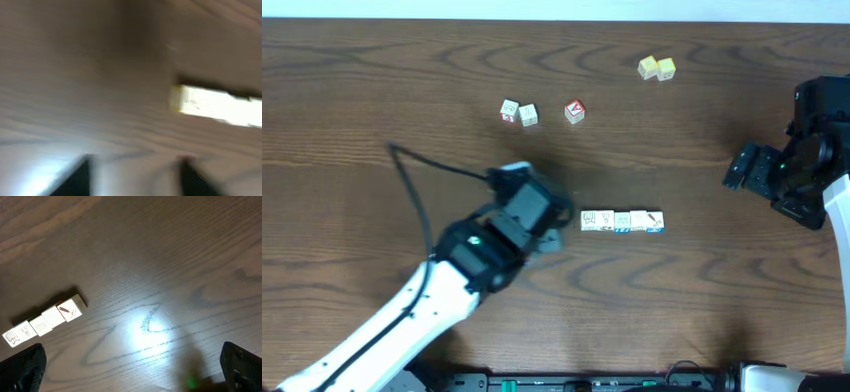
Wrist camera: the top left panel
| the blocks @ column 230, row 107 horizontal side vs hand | Right. |
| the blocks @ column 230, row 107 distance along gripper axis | 140 millimetres. |
